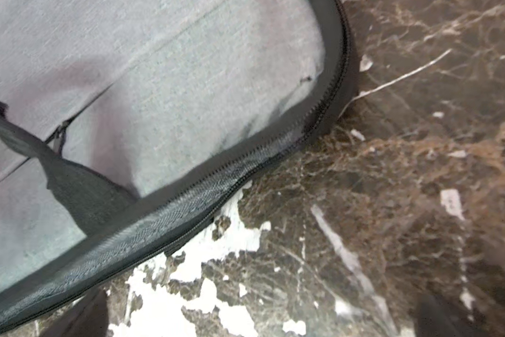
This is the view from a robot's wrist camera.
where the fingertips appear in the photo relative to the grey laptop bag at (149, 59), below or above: below
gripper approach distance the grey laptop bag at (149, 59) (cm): 10.1
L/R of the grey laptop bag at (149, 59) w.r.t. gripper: left
